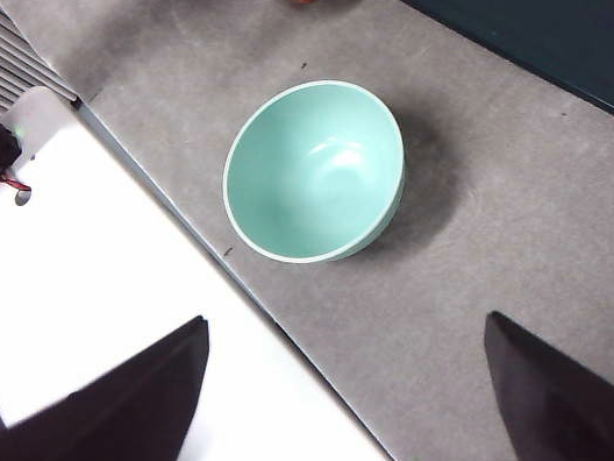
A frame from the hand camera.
How far left or right should I steer the arm to line up with the tray seen at x=558, y=8 (cm)? Number only. Count left as positive.

-14.2

Can you confirm the bowl seen at x=315, y=171 lies to the right of the end effector? Write 1 for yes and 0 for no.

0

The tray seen at x=558, y=8: how far above or below the gripper axis, as the wrist camera sees it (cm)? Number only. Positive means down.

-6.7

